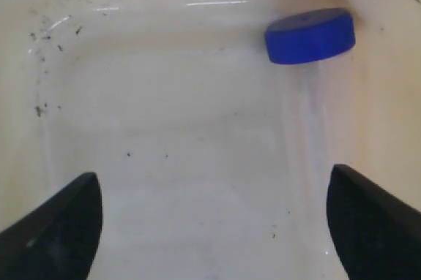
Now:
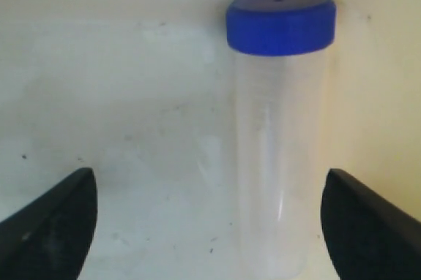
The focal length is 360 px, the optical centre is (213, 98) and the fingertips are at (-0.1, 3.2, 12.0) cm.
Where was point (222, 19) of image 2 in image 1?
[262, 40]
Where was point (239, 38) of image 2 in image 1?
[276, 53]
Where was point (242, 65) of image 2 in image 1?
[282, 74]
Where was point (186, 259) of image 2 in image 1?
[253, 240]
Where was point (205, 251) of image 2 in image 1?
[268, 235]
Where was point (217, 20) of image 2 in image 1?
[260, 42]
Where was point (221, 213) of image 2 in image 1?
[281, 202]
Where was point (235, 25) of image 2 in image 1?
[272, 43]
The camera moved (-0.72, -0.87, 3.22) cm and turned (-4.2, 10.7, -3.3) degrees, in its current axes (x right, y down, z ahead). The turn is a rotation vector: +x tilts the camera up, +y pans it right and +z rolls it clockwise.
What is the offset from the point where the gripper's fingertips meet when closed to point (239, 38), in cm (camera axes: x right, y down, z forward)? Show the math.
Match in image 1: (276, 53)
Lens distortion: small
With the camera's turn undone = (276, 53) rotated by (4.2, -10.7, 3.3) degrees = (212, 29)
Shift in x = 212 - 239 = -27 px
Pixels from centre = 212 - 213 = -1 px
Depth = (focal length * move right - pixels from centre * move ahead) / shift = (360 * (-0.72) - (-1) * 3.22) / (-27) = (-259.2 - (-3.22)) / (-27) = -255.98 / (-27) = 9.5 cm
Right of the camera = (x - centre x) * depth / focal length = (239 - 213) * 9.5 / 360 = 0.7 cm
Down from the camera = (y - centre y) * depth / focal length = (38 - 98) * 9.5 / 360 = -1.6 cm
From the fingertips = (right, down, depth) - fingertips = (0.7, -1.6, 9.5) - (-0.1, 3.2, 12.0) = (0.8, -4.8, -2.5) cm
Would closing now pinch that exact spot? no
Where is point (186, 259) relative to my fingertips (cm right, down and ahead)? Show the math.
Match in image 1: (253, 240)
Lens distortion: small
With the camera's turn undone = (253, 240) rotated by (4.2, -10.7, 3.3) degrees = (178, 210)
Shift in y = 210 - 259 = -49 px
Pixels from centre = 210 - 98 = 112 px
Depth = (focal length * move down - pixels from centre * move ahead) / shift = (360 * (-0.87) - 112 * 3.22) / (-49) = (-313.2 - 360.64) / (-49) = -673.84 / (-49) = 13.8 cm
Right of the camera = (x - centre x) * depth / focal length = (186 - 213) * 13.8 / 360 = -1.0 cm
Down from the camera = (y - centre y) * depth / focal length = (259 - 98) * 13.8 / 360 = 6.2 cm
From the fingertips = (right, down, depth) - fingertips = (-1.0, 6.2, 13.8) - (-0.1, 3.2, 12.0) = (-0.9, 3.0, 1.8) cm
Would closing now pinch that exact spot? no
